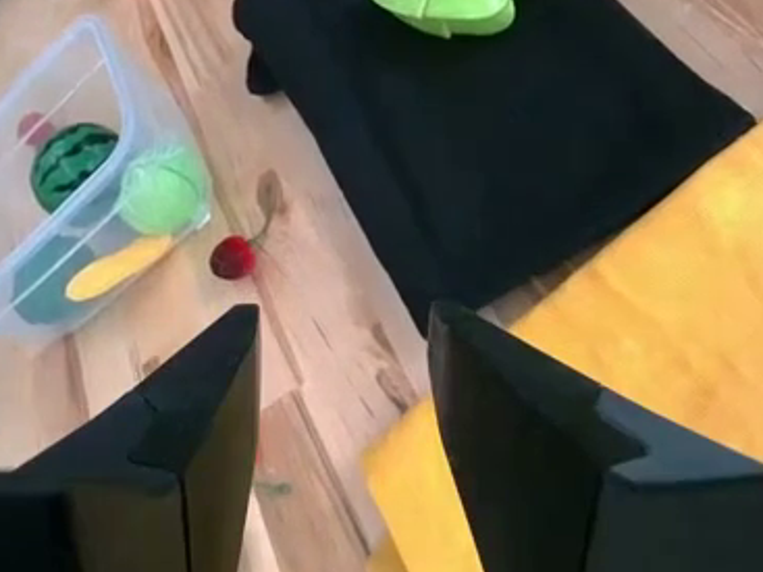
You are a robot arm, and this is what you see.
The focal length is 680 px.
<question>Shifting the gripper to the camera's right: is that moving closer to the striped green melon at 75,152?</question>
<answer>no</answer>
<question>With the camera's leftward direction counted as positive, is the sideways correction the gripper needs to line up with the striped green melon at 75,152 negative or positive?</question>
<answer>positive</answer>
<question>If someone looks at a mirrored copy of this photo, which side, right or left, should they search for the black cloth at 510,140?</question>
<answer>left</answer>
